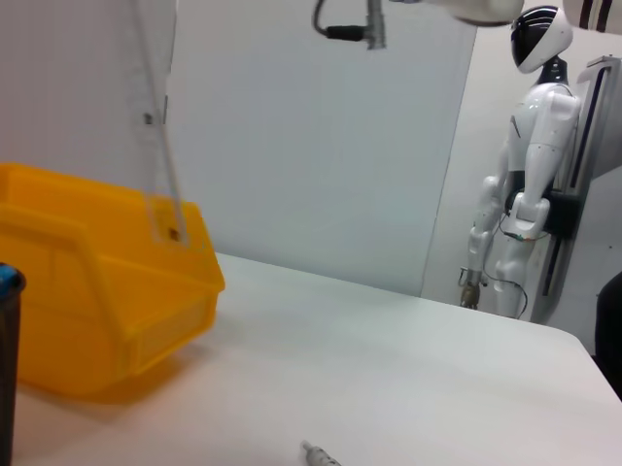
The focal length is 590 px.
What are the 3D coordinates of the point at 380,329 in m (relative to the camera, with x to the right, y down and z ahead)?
(0.080, 0.100, 0.625)

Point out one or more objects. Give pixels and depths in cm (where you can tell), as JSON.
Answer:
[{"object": "yellow can", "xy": [97, 320], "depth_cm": 36.3}, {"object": "hanging ruler", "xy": [159, 145]}]

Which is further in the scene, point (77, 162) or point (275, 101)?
point (275, 101)

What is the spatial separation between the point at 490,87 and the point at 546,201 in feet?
2.408

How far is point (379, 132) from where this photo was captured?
0.775 metres

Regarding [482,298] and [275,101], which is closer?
[275,101]

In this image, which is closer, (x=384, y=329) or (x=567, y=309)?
(x=384, y=329)

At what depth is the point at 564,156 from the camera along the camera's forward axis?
1762mm

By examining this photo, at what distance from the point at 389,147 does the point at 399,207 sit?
0.080 meters

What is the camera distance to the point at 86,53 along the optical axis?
0.650m

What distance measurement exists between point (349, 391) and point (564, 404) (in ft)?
0.645

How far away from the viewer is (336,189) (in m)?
0.799

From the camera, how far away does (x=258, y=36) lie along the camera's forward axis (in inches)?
31.41

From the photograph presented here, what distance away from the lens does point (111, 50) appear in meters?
0.696

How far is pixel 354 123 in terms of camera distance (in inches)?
30.78

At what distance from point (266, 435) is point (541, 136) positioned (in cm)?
158.6

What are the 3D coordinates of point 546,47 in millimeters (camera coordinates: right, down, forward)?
(755, -589, 1865)

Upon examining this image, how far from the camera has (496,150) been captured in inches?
91.53
